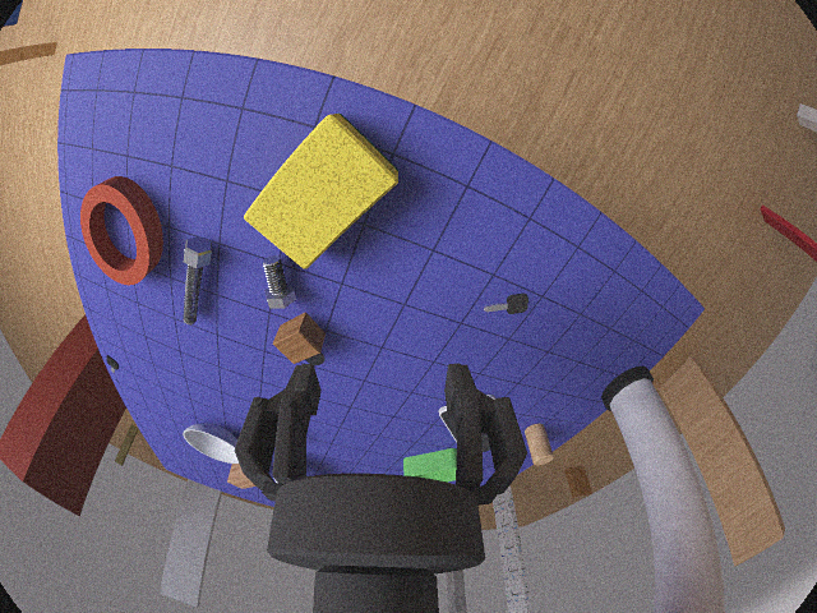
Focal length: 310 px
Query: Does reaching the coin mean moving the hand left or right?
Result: left
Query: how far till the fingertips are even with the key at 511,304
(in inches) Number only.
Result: 4.7
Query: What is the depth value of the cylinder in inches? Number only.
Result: 15.6
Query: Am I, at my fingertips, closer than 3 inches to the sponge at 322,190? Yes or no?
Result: no
